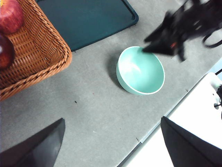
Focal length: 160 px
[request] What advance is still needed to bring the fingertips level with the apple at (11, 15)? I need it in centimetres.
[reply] 19.6 cm
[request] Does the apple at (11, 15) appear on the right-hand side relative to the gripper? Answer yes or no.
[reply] no
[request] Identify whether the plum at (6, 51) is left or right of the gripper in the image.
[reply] left
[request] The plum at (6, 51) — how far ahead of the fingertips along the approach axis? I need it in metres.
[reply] 0.156 m
